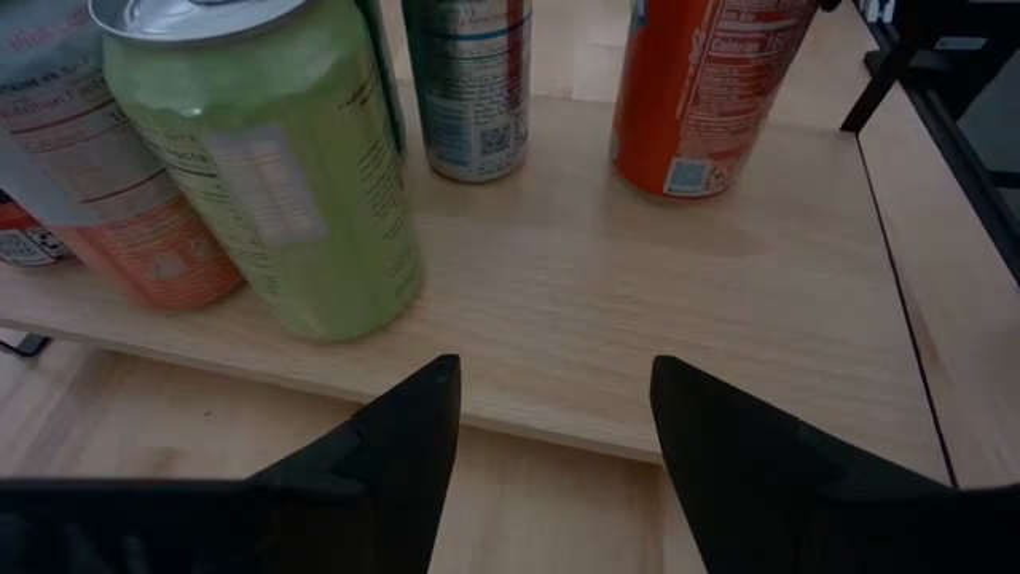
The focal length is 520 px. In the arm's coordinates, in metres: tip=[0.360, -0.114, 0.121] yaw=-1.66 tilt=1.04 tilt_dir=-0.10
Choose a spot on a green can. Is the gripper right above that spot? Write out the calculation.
Green can: pixel (246, 80)
Spot straight below the gripper: (536, 532)
Gap right in the image ≈ -0.073 m
Gap up in the image ≈ 0.059 m
Image right, in the arm's axes = (cos(yaw), sin(yaw)) = (cos(-1.66), sin(-1.66)) = (-0.089, -0.996)
Image up, in the arm's axes = (-sin(yaw), cos(yaw)) = (0.996, -0.089)
Move = gap right × image right + gap up × image up = -0.073 × (-0.089, -0.996) + 0.059 × (0.996, -0.089) = (0.065, 0.067) m
Target = tip + move = (0.360, -0.114) + (0.065, 0.067) = (0.425, -0.047) m
Length of the move = √(0.065² + 0.067²) = 0.093 m
Lined up (within 0.02 m)? 0.093 ≥ 0.02, so no
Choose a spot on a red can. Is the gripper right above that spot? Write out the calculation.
Red can: pixel (710, 47)
Spot straight below the gripper: (536, 532)
Gap right in the image ≈ 0.061 m
Gap up in the image ≈ 0.133 m
Image right, in the arm's axes = (cos(yaw), sin(yaw)) = (cos(-1.66), sin(-1.66)) = (-0.089, -0.996)
Image up, in the arm's axes = (-sin(yaw), cos(yaw)) = (0.996, -0.089)
Move = gap right × image right + gap up × image up = 0.061 × (-0.089, -0.996) + 0.133 × (0.996, -0.089) = (0.127, -0.073) m
Target = tip + move = (0.360, -0.114) + (0.127, -0.073) = (0.487, -0.187) m
Length of the move = √(0.127² + (-0.073)²) = 0.146 m
Lined up (within 0.02 m)? 0.146 ≥ 0.02, so no
